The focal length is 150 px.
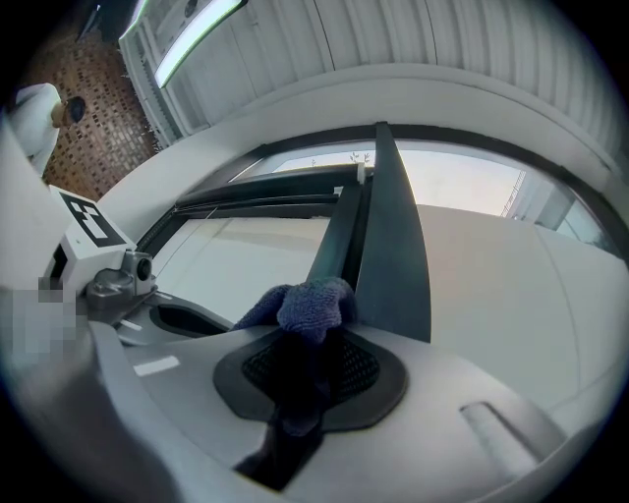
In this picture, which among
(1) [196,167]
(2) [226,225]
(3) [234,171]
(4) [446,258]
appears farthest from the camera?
(3) [234,171]

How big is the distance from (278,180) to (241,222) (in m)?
0.208

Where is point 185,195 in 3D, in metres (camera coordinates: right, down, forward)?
(-0.573, -0.230, 0.511)

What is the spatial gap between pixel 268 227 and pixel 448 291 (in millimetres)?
393

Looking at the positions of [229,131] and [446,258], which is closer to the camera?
[446,258]

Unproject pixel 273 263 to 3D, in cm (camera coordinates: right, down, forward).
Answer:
(-8.3, 3.0, 28.6)

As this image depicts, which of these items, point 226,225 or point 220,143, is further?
point 220,143

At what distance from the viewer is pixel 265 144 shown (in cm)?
108.0

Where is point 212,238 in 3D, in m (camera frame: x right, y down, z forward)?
(-0.326, -0.032, 0.418)

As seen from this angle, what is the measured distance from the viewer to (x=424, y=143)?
2.202 ft

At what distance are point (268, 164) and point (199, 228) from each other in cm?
90.4

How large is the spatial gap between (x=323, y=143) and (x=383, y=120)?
1.392 ft

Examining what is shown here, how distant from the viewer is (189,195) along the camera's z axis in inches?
18.99

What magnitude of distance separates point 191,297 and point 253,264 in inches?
7.00

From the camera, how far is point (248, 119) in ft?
3.029

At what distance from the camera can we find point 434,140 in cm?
62.9

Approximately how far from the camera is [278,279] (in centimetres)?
25.8

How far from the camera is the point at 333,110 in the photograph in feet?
2.483

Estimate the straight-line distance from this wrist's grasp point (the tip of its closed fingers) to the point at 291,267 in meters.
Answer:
0.168

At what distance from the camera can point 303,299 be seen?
3.22 inches

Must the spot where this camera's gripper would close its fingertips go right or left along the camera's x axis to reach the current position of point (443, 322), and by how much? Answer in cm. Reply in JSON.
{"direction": "right", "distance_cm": 17.9}

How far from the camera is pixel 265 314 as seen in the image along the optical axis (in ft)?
0.299

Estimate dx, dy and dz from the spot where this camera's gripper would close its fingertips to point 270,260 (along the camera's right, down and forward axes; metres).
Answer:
(-0.084, -0.028, 0.186)

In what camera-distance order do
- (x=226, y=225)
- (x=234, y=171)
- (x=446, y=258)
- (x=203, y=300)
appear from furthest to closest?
(x=234, y=171)
(x=226, y=225)
(x=203, y=300)
(x=446, y=258)

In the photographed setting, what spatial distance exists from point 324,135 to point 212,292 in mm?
1106

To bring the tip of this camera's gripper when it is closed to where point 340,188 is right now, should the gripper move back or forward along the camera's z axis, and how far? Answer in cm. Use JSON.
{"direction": "forward", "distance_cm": 14.3}
